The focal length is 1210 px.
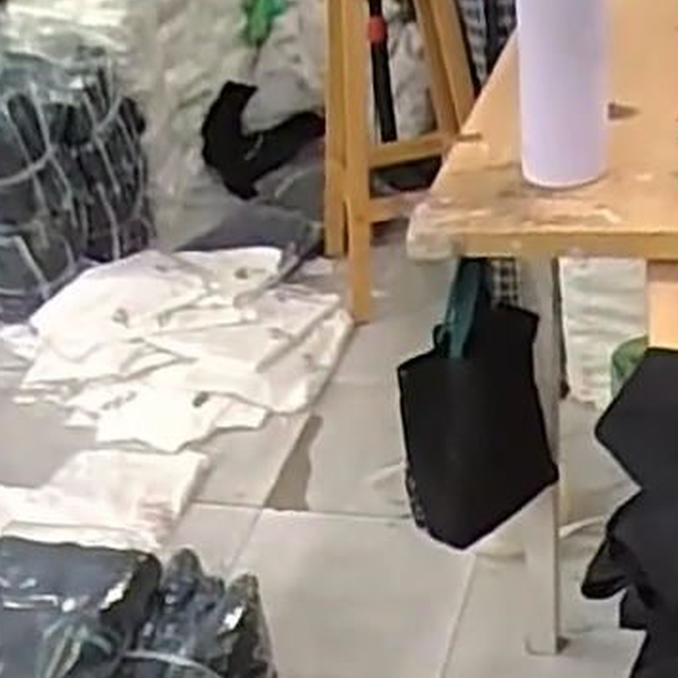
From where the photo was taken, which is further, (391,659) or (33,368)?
(33,368)

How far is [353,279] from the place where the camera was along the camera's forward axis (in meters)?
2.64

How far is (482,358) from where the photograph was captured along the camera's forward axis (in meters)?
1.34

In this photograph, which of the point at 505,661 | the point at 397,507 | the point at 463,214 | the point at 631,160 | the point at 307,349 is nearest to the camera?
the point at 463,214

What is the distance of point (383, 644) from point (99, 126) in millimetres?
1355

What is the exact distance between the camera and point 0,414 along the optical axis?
2.37 meters

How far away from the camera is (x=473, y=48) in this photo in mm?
2622

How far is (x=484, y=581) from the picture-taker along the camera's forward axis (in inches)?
71.26

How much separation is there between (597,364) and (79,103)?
117.4 centimetres

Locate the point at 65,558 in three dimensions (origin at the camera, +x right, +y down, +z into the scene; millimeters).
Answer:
(-348, 279, 1506)

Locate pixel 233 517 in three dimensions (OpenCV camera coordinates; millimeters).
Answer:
(-180, 302, 2023)

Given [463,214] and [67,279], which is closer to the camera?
[463,214]

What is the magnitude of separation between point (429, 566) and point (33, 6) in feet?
5.46

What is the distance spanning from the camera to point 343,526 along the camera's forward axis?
196.8cm

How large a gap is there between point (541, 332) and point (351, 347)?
0.95 meters

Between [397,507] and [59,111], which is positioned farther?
[59,111]

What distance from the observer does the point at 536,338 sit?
1458 millimetres

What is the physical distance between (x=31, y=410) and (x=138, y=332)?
260 mm

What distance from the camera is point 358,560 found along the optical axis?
1.90 meters

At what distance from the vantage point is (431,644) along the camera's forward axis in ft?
5.69

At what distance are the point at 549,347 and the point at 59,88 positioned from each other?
1.47m

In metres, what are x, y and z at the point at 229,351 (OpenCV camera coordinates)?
(-0.222, 0.028, 2.447)

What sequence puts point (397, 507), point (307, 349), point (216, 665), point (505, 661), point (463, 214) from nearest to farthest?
1. point (463, 214)
2. point (216, 665)
3. point (505, 661)
4. point (397, 507)
5. point (307, 349)
